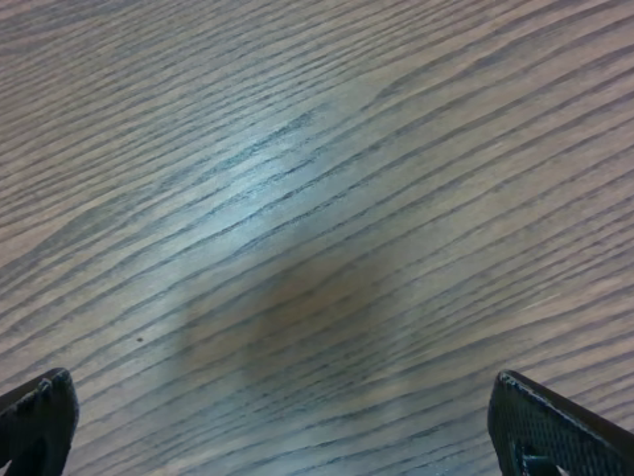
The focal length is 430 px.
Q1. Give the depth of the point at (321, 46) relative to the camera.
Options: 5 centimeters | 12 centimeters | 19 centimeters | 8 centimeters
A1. 19 centimeters

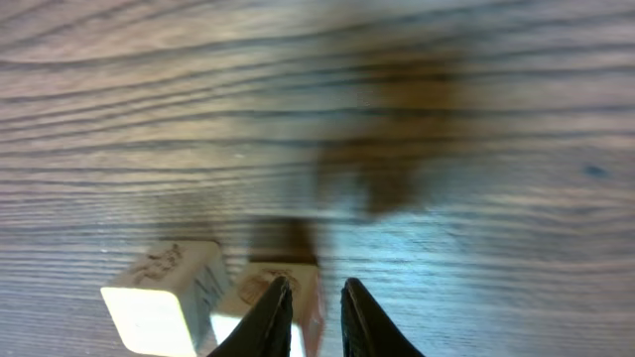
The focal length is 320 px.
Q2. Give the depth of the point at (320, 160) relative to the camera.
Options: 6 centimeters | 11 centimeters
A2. 11 centimeters

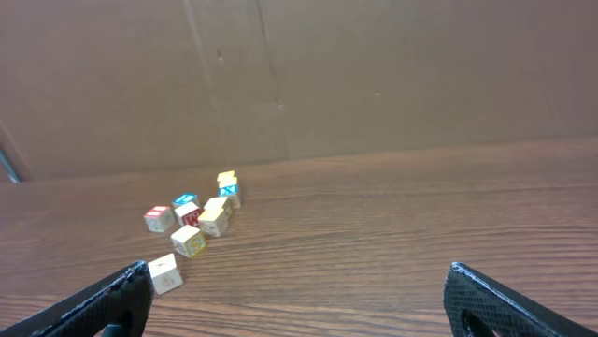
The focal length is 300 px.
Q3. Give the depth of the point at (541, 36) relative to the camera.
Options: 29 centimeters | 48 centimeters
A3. 48 centimeters

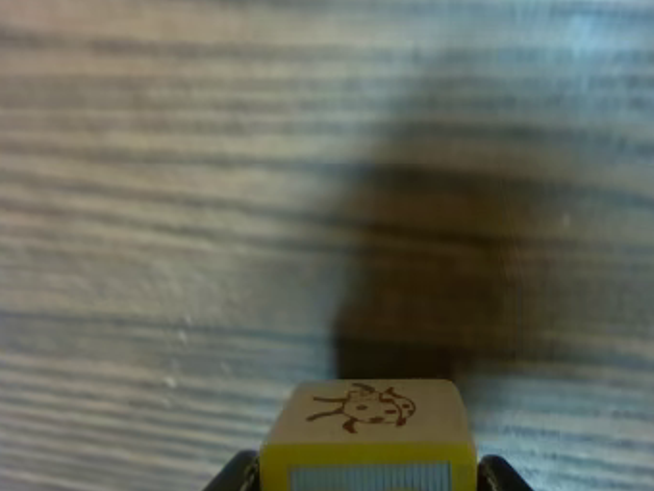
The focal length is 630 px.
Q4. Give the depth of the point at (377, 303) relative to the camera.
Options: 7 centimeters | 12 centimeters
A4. 12 centimeters

